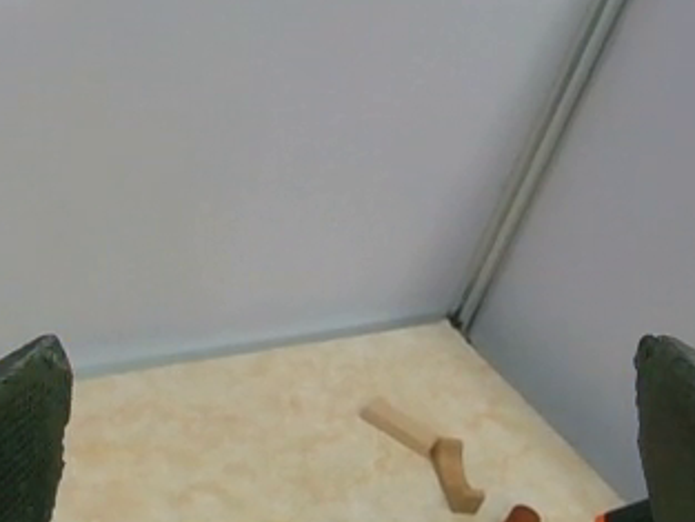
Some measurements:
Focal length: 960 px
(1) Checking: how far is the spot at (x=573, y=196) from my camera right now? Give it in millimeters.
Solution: Roughly 1099 mm
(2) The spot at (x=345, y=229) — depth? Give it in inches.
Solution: Roughly 40.3 in
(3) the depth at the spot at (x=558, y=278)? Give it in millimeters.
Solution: Roughly 1125 mm
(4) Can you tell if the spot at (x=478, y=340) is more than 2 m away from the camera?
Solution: Nope
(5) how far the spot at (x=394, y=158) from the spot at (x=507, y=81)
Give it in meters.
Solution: Roughly 0.157 m
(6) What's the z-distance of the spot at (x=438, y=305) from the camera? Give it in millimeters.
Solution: Roughly 1207 mm
